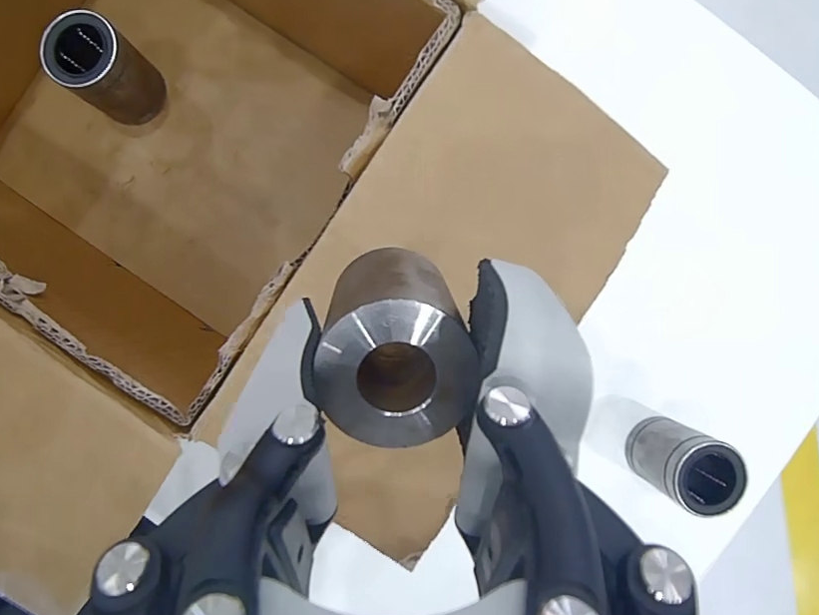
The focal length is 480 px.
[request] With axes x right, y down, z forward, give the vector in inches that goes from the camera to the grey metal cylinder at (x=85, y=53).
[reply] (-8.7, -6.6, 12.2)
